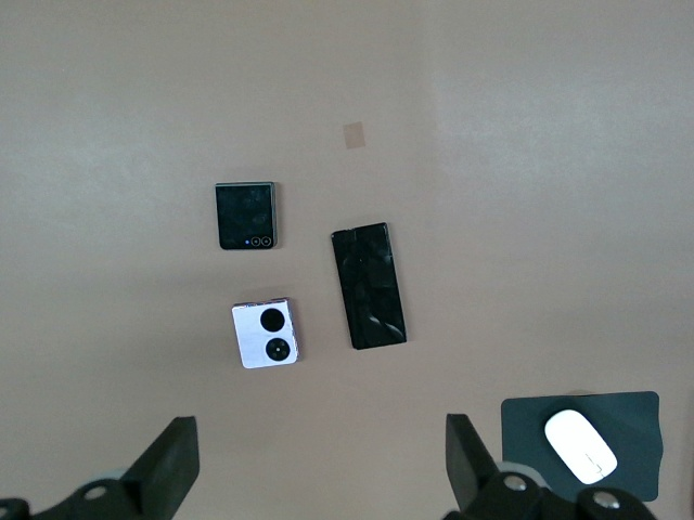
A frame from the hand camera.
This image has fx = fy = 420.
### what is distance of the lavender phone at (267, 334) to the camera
21.5 inches

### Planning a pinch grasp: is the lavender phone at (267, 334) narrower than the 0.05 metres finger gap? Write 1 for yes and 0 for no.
0

